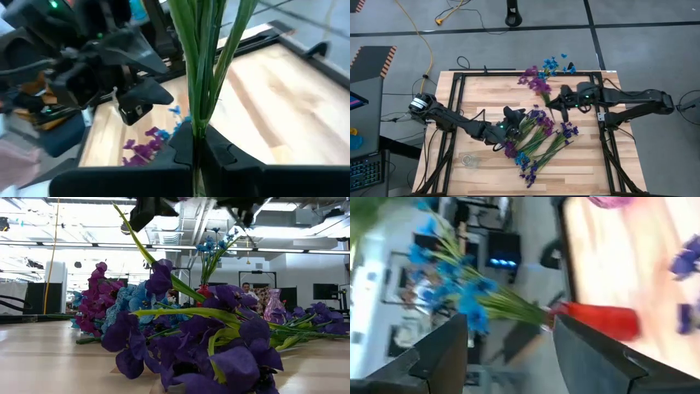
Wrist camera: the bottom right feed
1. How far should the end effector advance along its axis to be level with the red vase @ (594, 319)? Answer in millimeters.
233 mm
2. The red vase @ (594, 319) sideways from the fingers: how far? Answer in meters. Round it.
0.14 m to the right
